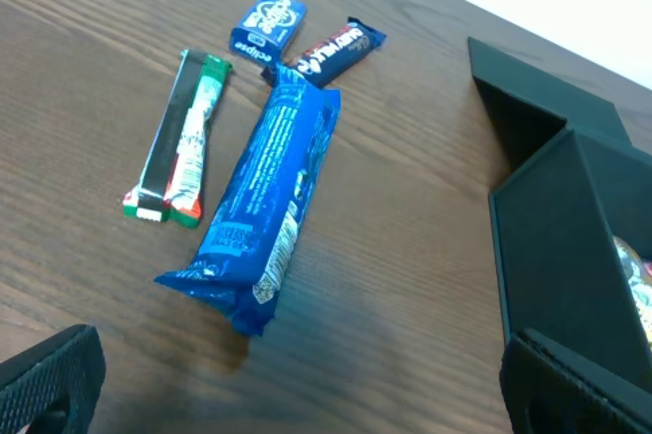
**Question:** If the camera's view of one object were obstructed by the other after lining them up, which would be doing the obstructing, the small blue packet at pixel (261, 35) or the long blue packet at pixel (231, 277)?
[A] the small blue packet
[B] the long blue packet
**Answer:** [B]

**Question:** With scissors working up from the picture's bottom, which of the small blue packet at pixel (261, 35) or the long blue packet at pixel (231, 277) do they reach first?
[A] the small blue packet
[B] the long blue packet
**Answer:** [B]

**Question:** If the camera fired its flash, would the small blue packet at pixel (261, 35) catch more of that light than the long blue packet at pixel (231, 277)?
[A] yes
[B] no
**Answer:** [B]

